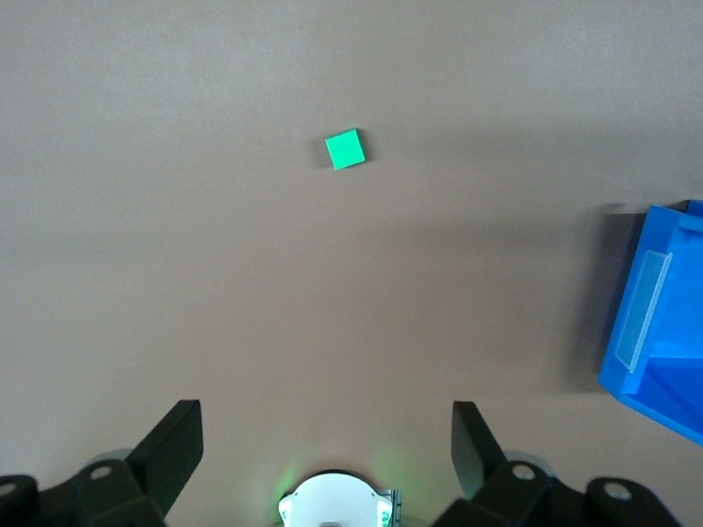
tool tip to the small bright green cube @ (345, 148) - 35.5 cm
